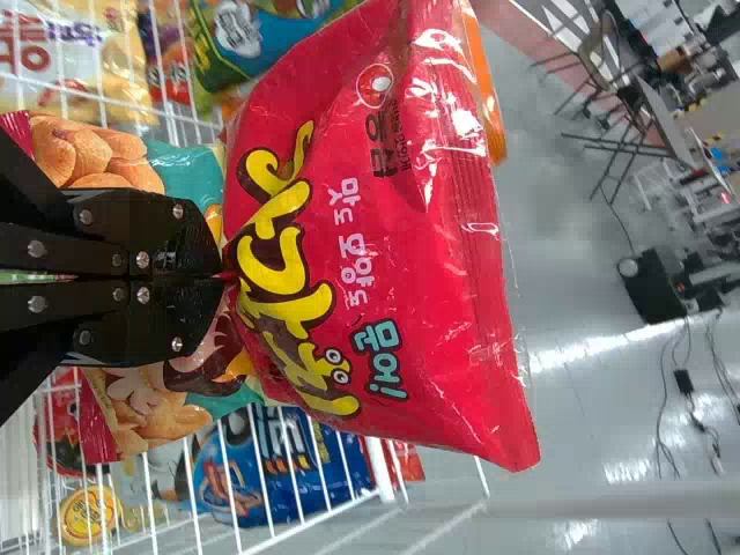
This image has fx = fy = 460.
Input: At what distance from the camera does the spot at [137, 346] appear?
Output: The camera's distance to the spot at [137, 346] comes out to 0.14 m.
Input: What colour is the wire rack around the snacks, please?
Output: It is white.
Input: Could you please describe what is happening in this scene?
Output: A dark gripper is holding a shiny snack bag with Korean lettering in front of wire shelving or baskets filled with other packaged snacks. Behind it is a smooth, reflective floor in a large indoor space, with tables, cables and equipment in the background.
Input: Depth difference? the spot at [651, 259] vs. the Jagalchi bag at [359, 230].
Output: Seen from the camera, the spot at [651, 259] lies further off than the Jagalchi bag at [359, 230] by about 3.23 m.
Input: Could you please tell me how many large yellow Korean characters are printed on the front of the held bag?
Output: There are three large yellow characters.
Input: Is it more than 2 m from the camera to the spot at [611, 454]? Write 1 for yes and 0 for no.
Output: 1
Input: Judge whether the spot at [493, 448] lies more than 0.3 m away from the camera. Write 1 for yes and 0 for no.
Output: 0
